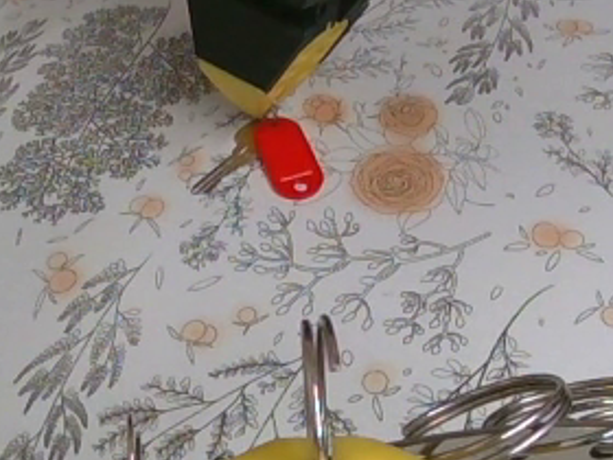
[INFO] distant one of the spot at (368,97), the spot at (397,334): the spot at (368,97)
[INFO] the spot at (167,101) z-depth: 0.405 metres
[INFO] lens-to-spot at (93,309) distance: 0.329 metres
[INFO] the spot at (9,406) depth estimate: 0.304 metres
